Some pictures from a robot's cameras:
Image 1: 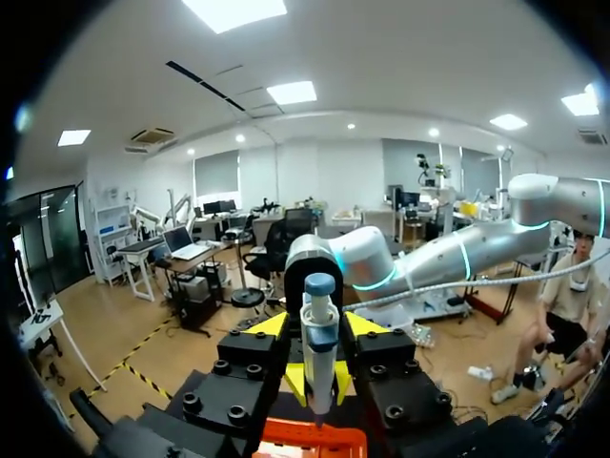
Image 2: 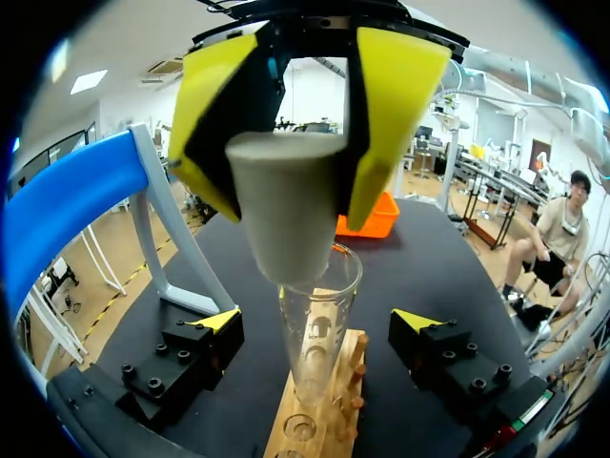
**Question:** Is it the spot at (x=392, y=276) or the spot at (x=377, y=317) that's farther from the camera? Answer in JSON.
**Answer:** {"result": "spot at (x=392, y=276)"}

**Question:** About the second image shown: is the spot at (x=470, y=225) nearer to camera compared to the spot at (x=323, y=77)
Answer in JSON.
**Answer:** {"result": true}

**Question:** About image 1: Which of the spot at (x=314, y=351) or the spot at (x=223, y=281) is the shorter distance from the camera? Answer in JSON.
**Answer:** {"result": "spot at (x=314, y=351)"}

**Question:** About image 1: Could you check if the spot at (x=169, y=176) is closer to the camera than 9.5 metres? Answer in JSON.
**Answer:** {"result": true}

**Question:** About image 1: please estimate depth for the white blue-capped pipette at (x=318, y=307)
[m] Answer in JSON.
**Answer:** {"result_m": 0.12}

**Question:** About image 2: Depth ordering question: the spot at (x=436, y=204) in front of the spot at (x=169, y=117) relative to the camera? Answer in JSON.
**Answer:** {"result": true}

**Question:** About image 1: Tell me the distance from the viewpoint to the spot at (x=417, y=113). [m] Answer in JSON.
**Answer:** {"result_m": 2.68}

